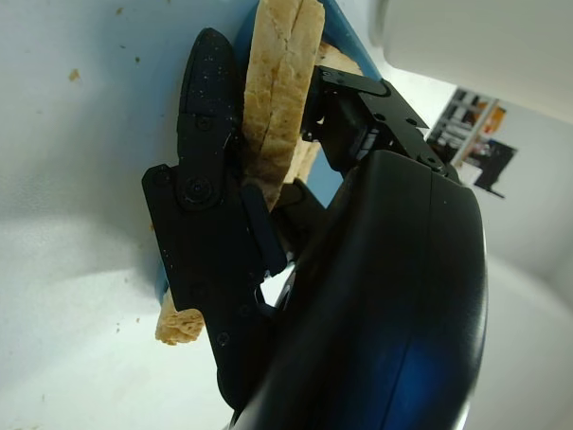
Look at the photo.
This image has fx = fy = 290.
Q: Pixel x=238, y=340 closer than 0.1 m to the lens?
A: yes
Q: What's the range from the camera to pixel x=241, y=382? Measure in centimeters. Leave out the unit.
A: 6.6
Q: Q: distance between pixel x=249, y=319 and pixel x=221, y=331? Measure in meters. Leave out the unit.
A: 0.007
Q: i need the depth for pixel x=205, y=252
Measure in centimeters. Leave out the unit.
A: 7.3
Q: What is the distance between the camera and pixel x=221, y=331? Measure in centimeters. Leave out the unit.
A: 6.9
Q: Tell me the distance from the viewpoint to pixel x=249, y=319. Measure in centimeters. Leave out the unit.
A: 7.0
